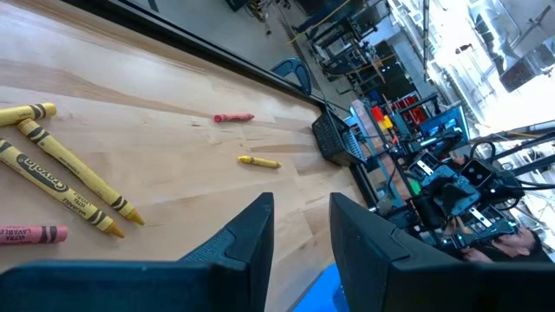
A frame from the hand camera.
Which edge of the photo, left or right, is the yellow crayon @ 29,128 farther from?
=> Right
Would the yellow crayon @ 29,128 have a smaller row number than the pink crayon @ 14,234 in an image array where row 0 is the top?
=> Yes
